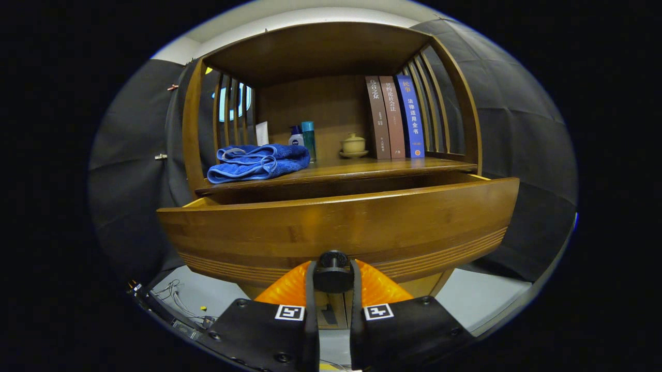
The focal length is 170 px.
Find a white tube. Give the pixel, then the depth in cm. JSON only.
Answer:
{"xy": [262, 133], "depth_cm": 46.7}

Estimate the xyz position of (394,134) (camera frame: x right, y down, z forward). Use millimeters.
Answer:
(148, -168, 382)

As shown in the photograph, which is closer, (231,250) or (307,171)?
(231,250)

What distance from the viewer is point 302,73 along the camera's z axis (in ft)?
1.404

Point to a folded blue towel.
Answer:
[258,161]

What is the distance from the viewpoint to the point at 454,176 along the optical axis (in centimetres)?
24.6

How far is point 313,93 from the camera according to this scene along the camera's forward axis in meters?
0.498

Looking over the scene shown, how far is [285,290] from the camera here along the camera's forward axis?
0.090m

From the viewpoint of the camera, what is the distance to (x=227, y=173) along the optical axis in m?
0.266

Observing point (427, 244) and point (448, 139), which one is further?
point (448, 139)

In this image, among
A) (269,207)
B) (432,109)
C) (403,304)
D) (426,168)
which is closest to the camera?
(403,304)

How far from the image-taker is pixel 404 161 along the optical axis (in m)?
0.322

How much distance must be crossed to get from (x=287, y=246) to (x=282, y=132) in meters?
0.512

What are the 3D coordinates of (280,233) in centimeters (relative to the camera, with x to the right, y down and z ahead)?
(-5.0, 4.3, 14.5)

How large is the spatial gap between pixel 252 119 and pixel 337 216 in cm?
54.5

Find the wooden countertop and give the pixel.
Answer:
(362, 166)

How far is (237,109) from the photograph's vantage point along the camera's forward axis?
382 millimetres

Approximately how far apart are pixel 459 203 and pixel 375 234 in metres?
0.097

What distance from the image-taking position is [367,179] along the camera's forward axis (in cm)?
24.4

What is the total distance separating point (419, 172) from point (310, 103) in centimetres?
47.4
